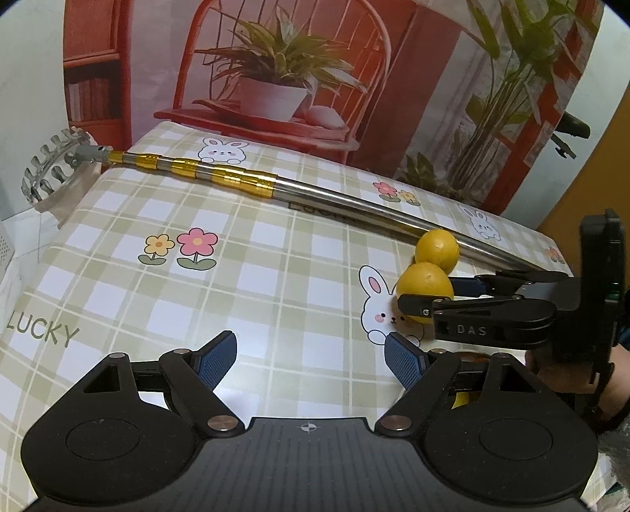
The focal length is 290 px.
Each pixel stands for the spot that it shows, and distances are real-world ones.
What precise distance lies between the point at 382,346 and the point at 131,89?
2.238 feet

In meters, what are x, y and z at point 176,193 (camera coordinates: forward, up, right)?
(0.322, 0.088, -0.161)

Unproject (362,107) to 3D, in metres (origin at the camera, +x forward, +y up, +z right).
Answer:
(0.562, 0.343, 0.112)

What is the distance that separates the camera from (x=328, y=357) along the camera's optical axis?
24.2cm

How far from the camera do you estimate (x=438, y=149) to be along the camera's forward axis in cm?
63.1

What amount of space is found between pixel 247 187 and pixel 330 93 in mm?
348

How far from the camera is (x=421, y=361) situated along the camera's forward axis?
0.337 feet

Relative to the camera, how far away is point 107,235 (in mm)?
257

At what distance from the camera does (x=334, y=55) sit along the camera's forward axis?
469mm

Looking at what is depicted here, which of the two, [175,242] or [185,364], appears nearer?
[185,364]

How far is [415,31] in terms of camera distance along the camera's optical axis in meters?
0.414

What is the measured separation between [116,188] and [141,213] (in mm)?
68

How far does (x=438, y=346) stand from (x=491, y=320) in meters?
0.131

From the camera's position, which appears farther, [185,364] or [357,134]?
[357,134]

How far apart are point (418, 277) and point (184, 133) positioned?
0.422m

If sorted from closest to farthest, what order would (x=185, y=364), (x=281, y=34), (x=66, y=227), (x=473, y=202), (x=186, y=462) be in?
(x=186, y=462), (x=185, y=364), (x=66, y=227), (x=281, y=34), (x=473, y=202)

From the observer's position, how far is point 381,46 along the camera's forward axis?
44.9 cm

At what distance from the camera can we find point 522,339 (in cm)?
14.4

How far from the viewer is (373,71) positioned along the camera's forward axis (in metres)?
0.494

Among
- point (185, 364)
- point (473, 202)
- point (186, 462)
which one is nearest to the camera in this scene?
point (186, 462)

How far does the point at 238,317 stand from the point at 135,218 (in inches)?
6.57

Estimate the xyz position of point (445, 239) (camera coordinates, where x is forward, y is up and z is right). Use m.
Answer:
(0.312, 0.031, 0.155)

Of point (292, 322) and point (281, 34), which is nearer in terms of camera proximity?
point (292, 322)
